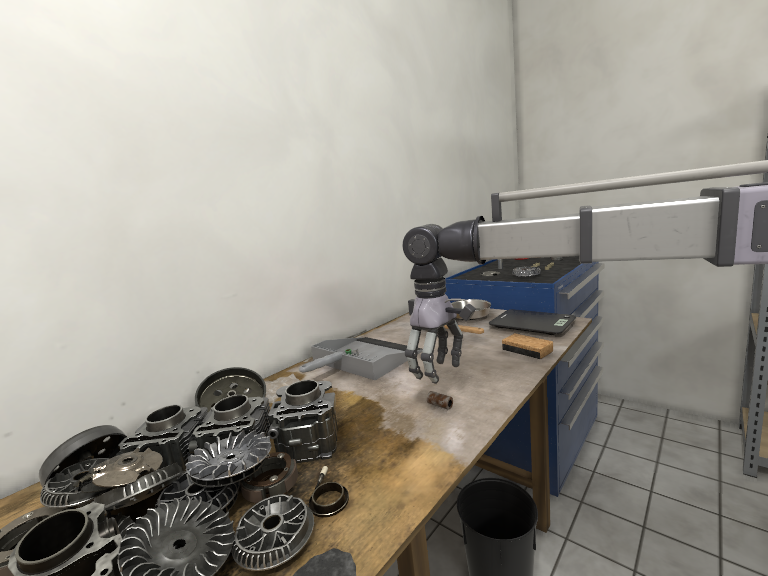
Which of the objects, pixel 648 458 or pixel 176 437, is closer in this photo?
pixel 176 437

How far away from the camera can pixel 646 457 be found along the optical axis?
1.617m

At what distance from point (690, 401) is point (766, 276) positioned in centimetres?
87.0

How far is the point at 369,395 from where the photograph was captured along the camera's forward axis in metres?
0.818

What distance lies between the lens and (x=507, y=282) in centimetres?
139.1

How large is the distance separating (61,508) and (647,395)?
2413mm

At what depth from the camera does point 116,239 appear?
28.37 inches

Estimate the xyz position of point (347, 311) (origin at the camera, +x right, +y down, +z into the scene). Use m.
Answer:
(-0.120, 0.077, 1.195)

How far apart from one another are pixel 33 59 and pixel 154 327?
20.11 inches

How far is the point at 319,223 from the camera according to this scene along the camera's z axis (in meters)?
1.090

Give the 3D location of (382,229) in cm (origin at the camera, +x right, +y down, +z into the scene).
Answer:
(-0.5, -20.9, 130.0)

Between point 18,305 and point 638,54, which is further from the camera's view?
point 638,54

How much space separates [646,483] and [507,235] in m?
1.530

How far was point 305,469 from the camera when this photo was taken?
60.1 centimetres

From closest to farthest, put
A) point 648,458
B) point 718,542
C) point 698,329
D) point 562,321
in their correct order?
point 562,321 < point 718,542 < point 648,458 < point 698,329

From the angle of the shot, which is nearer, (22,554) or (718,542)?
(22,554)

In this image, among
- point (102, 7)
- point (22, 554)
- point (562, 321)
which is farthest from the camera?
point (562, 321)

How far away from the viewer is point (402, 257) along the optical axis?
1393 millimetres

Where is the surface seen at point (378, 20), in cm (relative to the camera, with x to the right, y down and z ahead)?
(-1.9, -90.3, 122.8)

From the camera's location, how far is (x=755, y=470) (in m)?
1.437

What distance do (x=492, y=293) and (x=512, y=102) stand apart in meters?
1.263

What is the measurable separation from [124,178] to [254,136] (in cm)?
32.0

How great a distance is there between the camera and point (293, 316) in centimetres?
103.9
